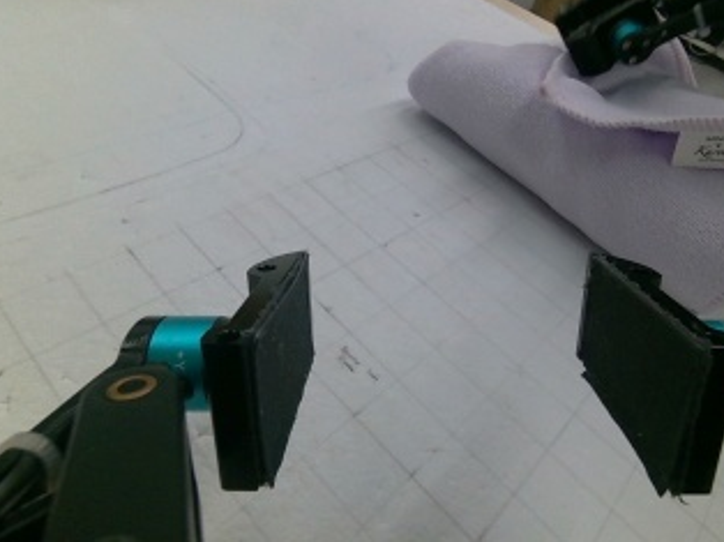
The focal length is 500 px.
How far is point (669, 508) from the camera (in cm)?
15.4
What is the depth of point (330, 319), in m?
0.173
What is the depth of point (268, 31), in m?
0.317
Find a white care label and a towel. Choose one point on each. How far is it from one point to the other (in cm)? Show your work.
White care label: at (713, 151), depth ~ 18.8 cm
Towel: at (702, 217), depth ~ 19.2 cm
Difference in the image plane ~ 2.5 cm
Depth difference = 19.2 - 18.8 = 0.4 cm
Total distance = sqrt(difference in the image plane**2 + depth difference**2) = sqrt(2.5**2 + 0.4**2) = 2.5 cm
